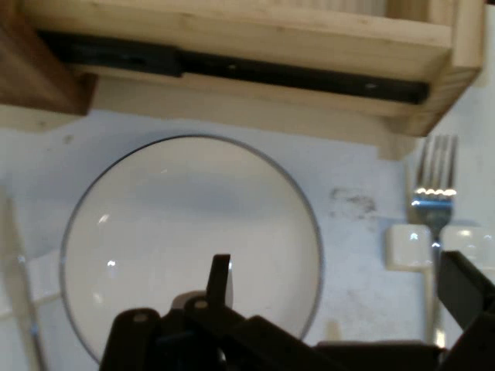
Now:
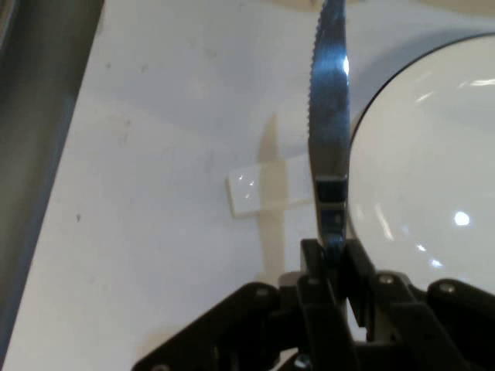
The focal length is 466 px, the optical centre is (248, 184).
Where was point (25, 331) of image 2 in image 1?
out of view
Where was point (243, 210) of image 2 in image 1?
out of view
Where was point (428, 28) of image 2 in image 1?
[142, 130]
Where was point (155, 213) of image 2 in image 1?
out of view
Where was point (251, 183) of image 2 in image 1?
out of view
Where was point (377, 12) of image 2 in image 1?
[99, 122]
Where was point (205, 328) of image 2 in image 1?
on the gripper
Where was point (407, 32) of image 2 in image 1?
[124, 136]
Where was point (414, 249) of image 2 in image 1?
hidden
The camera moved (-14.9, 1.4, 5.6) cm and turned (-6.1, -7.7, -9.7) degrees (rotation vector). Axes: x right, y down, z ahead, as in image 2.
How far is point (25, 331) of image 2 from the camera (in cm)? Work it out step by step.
In image 1: out of view, so can't triangulate
Depth ≈ 32.6 cm
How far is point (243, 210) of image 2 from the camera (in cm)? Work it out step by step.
In image 1: out of view, so can't triangulate
Depth ≈ 30.7 cm
